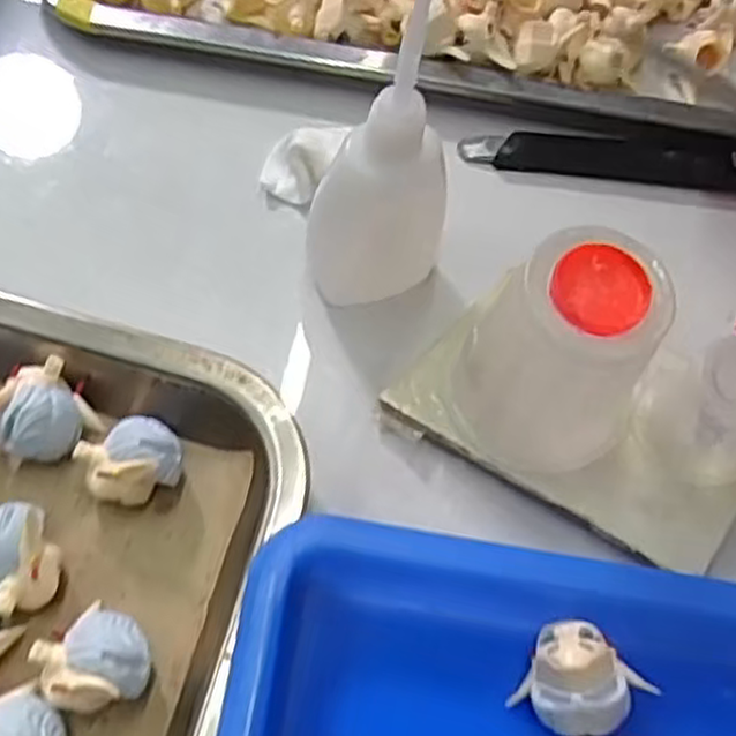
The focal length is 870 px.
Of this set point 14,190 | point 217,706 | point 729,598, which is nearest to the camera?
point 217,706

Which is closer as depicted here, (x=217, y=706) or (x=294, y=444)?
(x=217, y=706)

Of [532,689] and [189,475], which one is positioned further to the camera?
[189,475]

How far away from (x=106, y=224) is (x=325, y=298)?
0.084 m

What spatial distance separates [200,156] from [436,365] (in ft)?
0.402

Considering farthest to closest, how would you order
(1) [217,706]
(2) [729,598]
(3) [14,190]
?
(3) [14,190] > (2) [729,598] > (1) [217,706]

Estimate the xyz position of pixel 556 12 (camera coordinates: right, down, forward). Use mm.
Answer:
(73, -138, 344)

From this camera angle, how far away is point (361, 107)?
1.117 ft

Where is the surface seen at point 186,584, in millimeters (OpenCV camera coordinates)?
(-53, 63, 248)

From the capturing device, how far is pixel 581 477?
0.268 metres

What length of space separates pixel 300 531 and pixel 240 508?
2.7 cm

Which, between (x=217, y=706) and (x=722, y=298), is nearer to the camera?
(x=217, y=706)

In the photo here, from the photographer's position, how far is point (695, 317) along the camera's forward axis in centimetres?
30.9

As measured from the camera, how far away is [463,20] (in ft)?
1.084

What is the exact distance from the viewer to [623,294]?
23.2 cm

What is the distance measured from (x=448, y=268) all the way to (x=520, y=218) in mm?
40

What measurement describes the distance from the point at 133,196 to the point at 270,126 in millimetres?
60

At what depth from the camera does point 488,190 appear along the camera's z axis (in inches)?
13.08

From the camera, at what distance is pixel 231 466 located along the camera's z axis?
26.2cm

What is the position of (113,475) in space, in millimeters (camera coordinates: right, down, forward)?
(-72, 30, 240)

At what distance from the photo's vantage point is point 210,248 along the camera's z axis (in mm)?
305

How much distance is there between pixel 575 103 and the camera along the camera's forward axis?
0.334m
